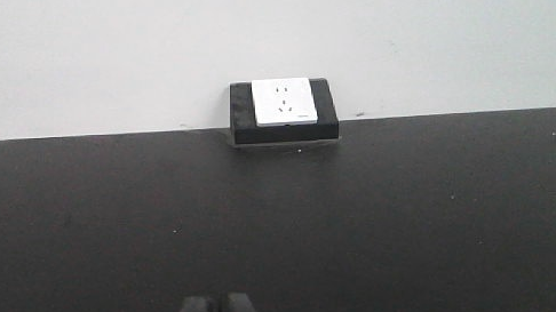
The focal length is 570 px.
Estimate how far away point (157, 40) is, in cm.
81.3
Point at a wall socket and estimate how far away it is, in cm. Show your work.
Pixel: (282, 100)
Edges: (254, 103), (312, 100)
Size in pixels = √((312 - 254)² + (103 - 100)²) = 58 px
Physical size ≈ 8.3 cm
Distance = focal length × physical size / size in pixels = 570 × 8.3 / 58 = 81.6 cm
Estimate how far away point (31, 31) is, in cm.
79.4
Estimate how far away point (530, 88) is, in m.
0.881
